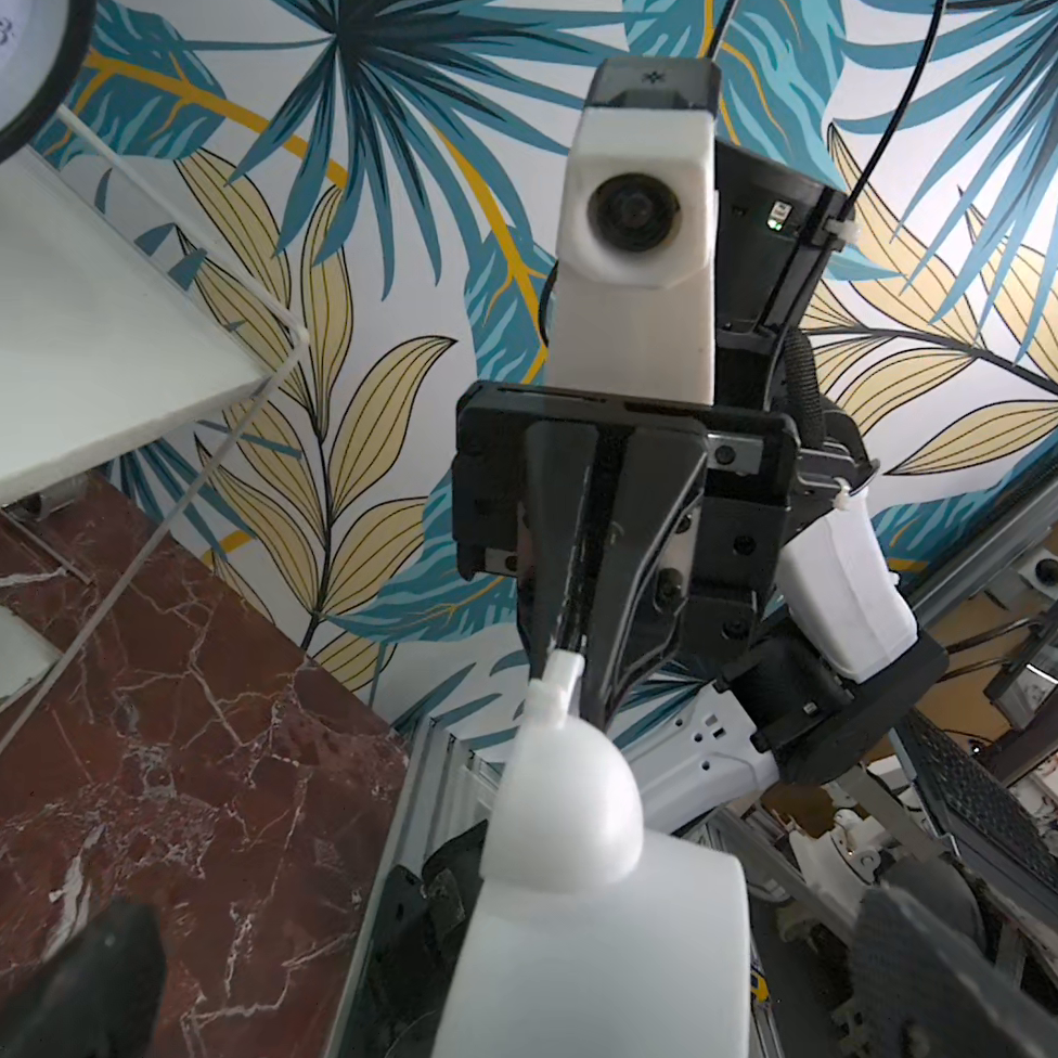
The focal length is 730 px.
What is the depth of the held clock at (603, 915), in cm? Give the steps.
Physical size ≈ 4.1 cm
Endpoints: (475, 905), (748, 928)
Size in the image = √((748 - 475)² + (928 - 905)²) = 274 px
Depth = focal length · physical size / size in the image = 730 · 4.1 / 274 = 10.9 cm
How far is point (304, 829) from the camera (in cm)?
61.0
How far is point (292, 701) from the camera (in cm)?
71.3
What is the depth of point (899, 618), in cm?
43.4
